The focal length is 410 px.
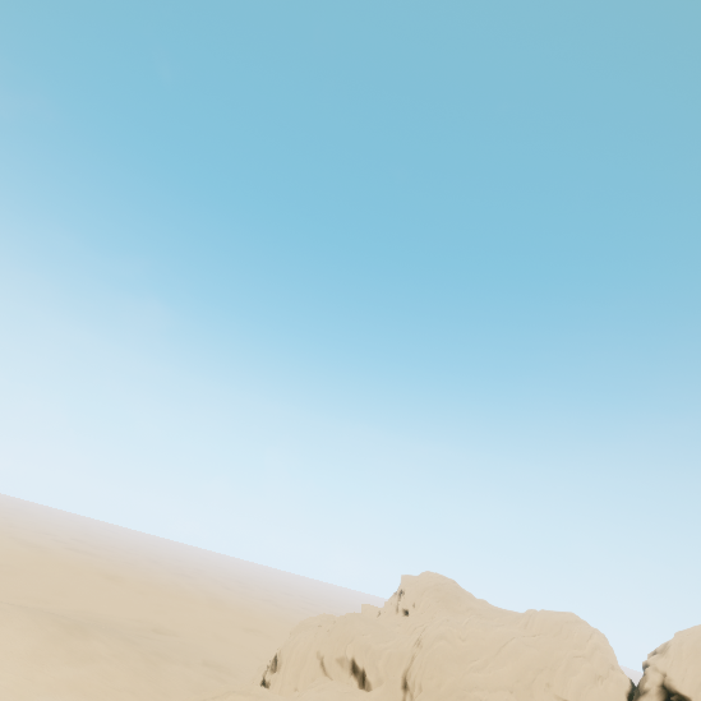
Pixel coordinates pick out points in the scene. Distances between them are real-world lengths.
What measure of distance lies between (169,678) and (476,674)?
52.0 metres

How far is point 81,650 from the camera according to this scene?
188 ft

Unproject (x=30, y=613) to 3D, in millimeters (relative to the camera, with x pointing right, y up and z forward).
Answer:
(-49991, -41214, 60938)

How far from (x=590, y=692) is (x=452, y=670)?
13264 millimetres

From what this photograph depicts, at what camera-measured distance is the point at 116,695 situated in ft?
174

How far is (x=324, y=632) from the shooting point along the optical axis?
167ft

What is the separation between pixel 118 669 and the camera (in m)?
58.0

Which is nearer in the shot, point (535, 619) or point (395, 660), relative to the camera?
point (395, 660)

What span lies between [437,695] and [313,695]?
477 inches

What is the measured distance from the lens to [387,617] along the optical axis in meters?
58.5

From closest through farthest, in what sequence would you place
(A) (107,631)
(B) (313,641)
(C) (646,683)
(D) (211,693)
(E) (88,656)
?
1. (D) (211,693)
2. (C) (646,683)
3. (B) (313,641)
4. (E) (88,656)
5. (A) (107,631)

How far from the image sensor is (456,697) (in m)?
39.4

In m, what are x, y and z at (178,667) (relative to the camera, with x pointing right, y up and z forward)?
(-31.09, -56.90, 71.59)

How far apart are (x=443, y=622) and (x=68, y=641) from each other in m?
54.3

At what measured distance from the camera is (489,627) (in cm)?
4761

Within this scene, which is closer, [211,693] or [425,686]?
[211,693]

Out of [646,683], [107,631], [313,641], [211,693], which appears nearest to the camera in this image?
[211,693]

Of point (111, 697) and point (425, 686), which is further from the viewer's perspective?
point (111, 697)

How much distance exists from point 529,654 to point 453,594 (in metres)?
13.4

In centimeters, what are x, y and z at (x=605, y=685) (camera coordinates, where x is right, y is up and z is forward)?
(2542, -3393, 4291)

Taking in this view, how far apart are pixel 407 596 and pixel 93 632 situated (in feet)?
172

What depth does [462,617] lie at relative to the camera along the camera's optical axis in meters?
51.4

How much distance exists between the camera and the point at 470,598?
57723 mm
